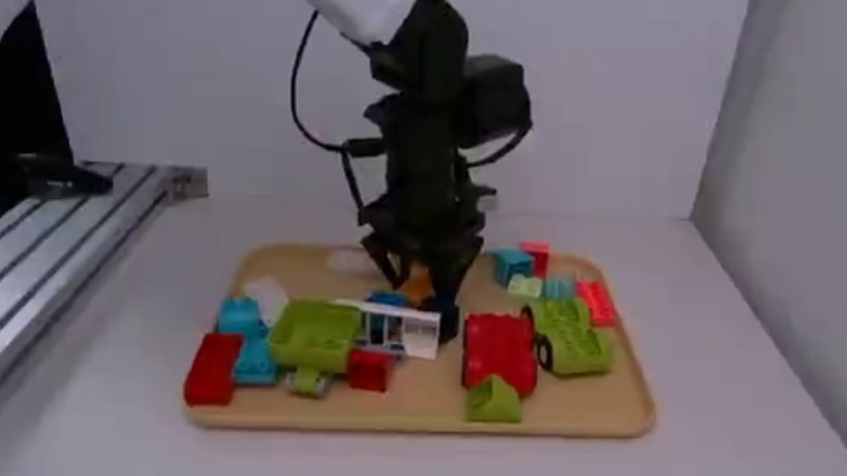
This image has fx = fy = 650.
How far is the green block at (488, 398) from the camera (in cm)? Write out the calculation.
True size ≈ 4.1 cm
Edges: (467, 398), (518, 398)
Size in pixels = 518 - 467 = 51 px
Distance = focal length · true size / size in pixels = 650 · 4.1 / 51 = 52.3 cm
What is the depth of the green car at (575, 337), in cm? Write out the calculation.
True size ≈ 6.6 cm
Edges: (536, 337), (610, 337)
Size in pixels = 610 - 536 = 74 px
Distance = focal length · true size / size in pixels = 650 · 6.6 / 74 = 58.0 cm
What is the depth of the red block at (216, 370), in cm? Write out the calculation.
True size ≈ 3.3 cm
Edges: (191, 365), (232, 373)
Size in pixels = √((232 - 191)² + (373 - 365)²) = 42 px
Distance = focal length · true size / size in pixels = 650 · 3.3 / 42 = 51.1 cm
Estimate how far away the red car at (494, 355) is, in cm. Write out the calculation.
True size ≈ 5.9 cm
Edges: (463, 355), (534, 355)
Size in pixels = 534 - 463 = 71 px
Distance = focal length · true size / size in pixels = 650 · 5.9 / 71 = 54.0 cm
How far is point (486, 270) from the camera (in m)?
0.697
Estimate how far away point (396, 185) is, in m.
0.542
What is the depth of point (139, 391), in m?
0.517
